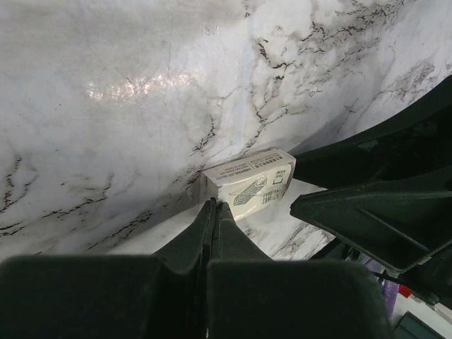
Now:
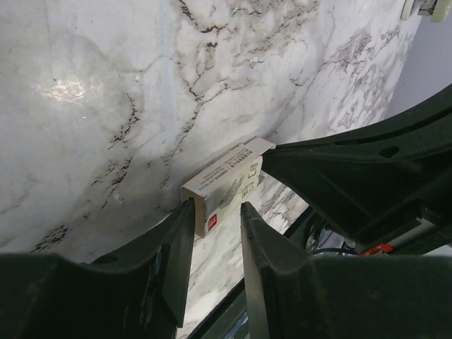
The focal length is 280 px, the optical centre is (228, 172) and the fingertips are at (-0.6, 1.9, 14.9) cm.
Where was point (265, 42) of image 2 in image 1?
[325, 74]
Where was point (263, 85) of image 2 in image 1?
[319, 111]
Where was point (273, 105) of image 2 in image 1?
[326, 129]
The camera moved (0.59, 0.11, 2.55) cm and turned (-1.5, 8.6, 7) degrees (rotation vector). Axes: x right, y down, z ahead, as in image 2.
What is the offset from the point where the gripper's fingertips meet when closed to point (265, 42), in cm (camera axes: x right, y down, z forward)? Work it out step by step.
Same point in image 1: (325, 74)
Lens distortion: small
Corrected for the turn = (325, 74) rotated by (1.5, -8.6, -7) degrees = (268, 61)
Parallax in y = 61 - 42 = 19 px
Pixels from centre = 61 - 172 = -111 px
Depth = (focal length * move down - pixels from centre * move ahead) / parallax = (280 * 0.11 - (-111) * 2.55) / 19 = (30.8 - (-283.05)) / 19 = 313.85 / 19 = 16.5 cm
Right of the camera = (x - centre x) * depth / focal length = (265 - 228) * 16.5 / 280 = 2.2 cm
Down from the camera = (y - centre y) * depth / focal length = (42 - 172) * 16.5 / 280 = -7.7 cm
From the fingertips = (right, down, depth) - fingertips = (2.2, -7.7, 16.5) - (-0.6, 1.9, 14.9) = (2.8, -9.6, 1.6) cm
Between the fingers? no
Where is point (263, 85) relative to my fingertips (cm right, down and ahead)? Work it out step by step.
Same point in image 1: (319, 111)
Lens distortion: small
Corrected for the turn = (319, 111) rotated by (1.5, -8.6, -7) degrees = (267, 98)
Parallax in y = 98 - 85 = 13 px
Pixels from centre = 98 - 172 = -74 px
Depth = (focal length * move down - pixels from centre * move ahead) / parallax = (280 * 0.11 - (-74) * 2.55) / 13 = (30.8 - (-188.7)) / 13 = 219.5 / 13 = 16.9 cm
Right of the camera = (x - centre x) * depth / focal length = (263 - 228) * 16.9 / 280 = 2.1 cm
Down from the camera = (y - centre y) * depth / focal length = (85 - 172) * 16.9 / 280 = -5.3 cm
From the fingertips = (right, down, depth) - fingertips = (2.1, -5.3, 16.9) - (-0.6, 1.9, 14.9) = (2.7, -7.2, 2.0) cm
Between the fingers? no
